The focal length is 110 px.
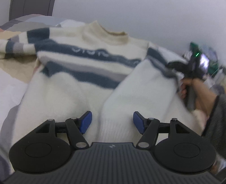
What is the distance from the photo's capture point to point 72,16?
975 mm

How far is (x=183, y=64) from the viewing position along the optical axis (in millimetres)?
288

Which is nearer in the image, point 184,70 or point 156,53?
point 184,70

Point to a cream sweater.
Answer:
(79, 79)

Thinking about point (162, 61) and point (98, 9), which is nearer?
point (162, 61)

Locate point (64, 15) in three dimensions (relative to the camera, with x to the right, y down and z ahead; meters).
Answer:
(-0.607, -0.924, 0.955)

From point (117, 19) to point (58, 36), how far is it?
934 millimetres

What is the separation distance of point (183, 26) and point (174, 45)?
0.300 metres

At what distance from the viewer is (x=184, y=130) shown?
76 millimetres

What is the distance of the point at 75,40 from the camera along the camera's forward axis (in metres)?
0.356

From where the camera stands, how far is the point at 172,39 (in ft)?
3.567

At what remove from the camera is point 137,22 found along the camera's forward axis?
101.5 centimetres

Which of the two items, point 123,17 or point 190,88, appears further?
point 123,17

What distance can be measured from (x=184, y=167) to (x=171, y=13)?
4.561ft

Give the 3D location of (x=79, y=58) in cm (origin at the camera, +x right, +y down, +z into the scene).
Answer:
(-8.1, -7.5, 23.1)

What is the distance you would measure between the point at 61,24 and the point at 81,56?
0.458 meters

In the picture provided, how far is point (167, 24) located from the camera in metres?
0.971

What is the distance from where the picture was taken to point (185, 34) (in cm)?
99.8
